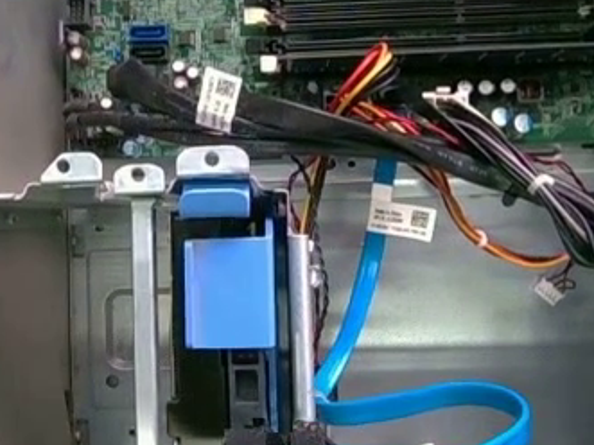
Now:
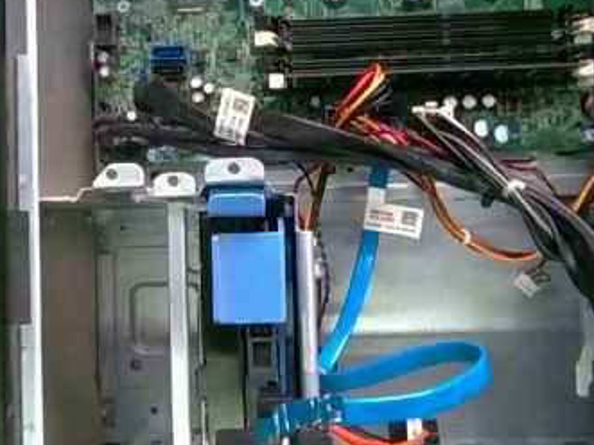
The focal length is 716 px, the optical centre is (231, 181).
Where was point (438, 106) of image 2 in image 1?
[451, 92]
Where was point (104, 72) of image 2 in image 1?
[76, 55]
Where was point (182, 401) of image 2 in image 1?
[148, 432]
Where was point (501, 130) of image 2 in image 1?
[522, 119]
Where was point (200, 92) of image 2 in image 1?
[183, 76]
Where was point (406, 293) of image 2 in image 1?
[414, 301]
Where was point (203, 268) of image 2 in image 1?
[175, 278]
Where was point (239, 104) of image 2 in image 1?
[224, 87]
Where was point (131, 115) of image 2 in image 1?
[106, 102]
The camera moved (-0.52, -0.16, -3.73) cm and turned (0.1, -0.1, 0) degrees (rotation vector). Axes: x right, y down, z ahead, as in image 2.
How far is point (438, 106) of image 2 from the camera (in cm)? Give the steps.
Match in image 1: (451, 92)
Lens distortion: small
Without the rotation = (451, 92) rotated by (-0.1, 0.1, 0) degrees = (452, 93)
Parallax in x = 452 - 438 = 14 px
Pixels from centre = 452 - 231 = 221 px
Depth = (focal length * move right - pixels from centre * move ahead) / parallax = (716 * (-0.52) - 221 * (-3.73)) / 14 = (-372.32 - (-824.33)) / 14 = 452.01 / 14 = 32.3 cm
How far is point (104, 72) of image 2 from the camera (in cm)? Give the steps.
Match in image 1: (76, 55)
Lens distortion: small
Without the rotation = (76, 55) rotated by (-0.1, 0.1, 0) degrees = (77, 56)
Parallax in x = 77 - 104 = -27 px
Pixels from centre = 77 - 231 = -154 px
Depth = (focal length * move right - pixels from centre * move ahead) / parallax = (716 * (-0.52) - (-154) * (-3.73)) / (-27) = (-372.32 - 574.42) / (-27) = -946.74 / (-27) = 35.1 cm
